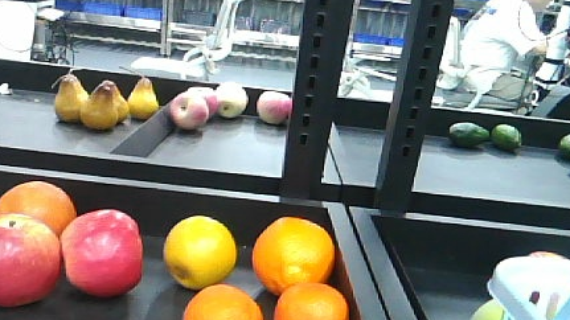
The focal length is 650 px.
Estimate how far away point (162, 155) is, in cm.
126.8
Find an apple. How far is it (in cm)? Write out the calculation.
Location: (12, 250)
Opposite edges: (11, 213), (11, 306)
Apparent size = 306 - 213 = 93 px
Real size ~ 9.5 cm
Depth = focal length * real size / apparent size = 650 * 9.5 / 93 = 66.4 cm
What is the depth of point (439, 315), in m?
0.772
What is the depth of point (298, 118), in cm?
85.5
